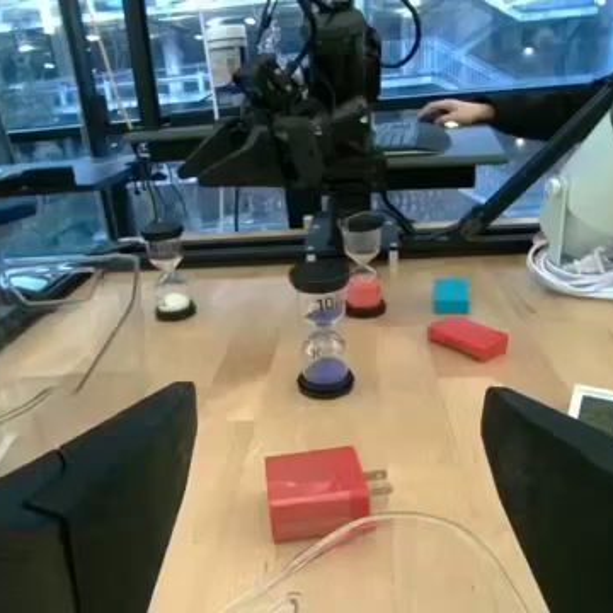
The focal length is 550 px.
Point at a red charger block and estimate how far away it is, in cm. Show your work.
Position in the image: (457, 332)
Edge pixels: (430, 323), (505, 352)
Size in pixels = sqrt((505 - 430)^2 + (352 - 323)^2) = 80 px
Physical size ≈ 7.0 cm
Distance = focal length * physical size / size in pixels = 550 * 7.0 / 80 = 48.1 cm
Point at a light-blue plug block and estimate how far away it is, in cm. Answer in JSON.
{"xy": [448, 288], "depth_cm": 57.4}
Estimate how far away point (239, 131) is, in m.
0.58
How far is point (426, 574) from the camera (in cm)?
27.7
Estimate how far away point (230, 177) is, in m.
0.52
